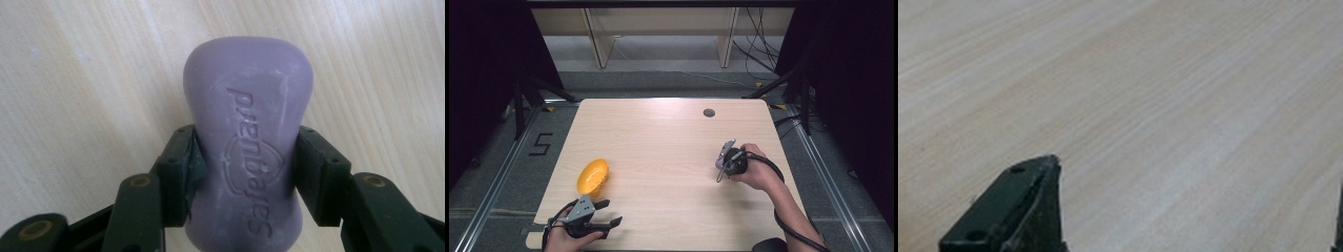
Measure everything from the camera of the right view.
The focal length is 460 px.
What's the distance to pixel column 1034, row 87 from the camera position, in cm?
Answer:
18.5
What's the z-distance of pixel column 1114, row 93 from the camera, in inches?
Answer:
7.2
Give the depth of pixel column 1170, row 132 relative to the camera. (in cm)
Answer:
17.0
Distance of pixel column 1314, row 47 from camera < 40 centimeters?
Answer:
yes
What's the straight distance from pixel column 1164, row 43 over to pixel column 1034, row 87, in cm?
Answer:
6.0
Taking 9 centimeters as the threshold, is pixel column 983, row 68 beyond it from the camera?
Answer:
yes
